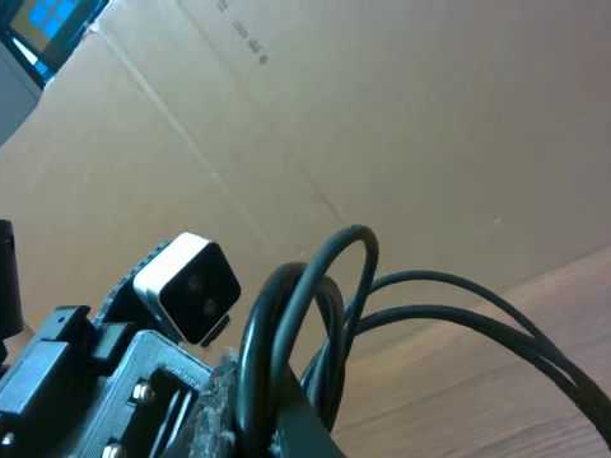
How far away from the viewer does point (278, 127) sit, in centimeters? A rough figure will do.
66 cm

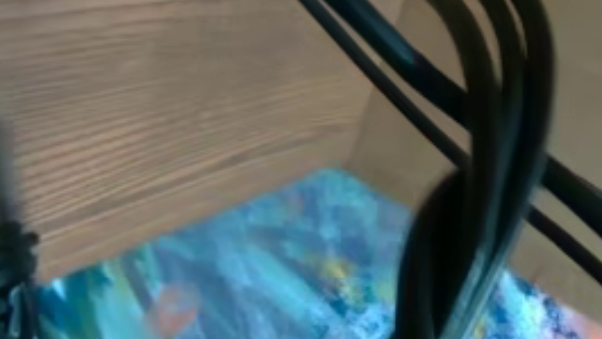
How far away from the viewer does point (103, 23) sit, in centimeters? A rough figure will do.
44 cm

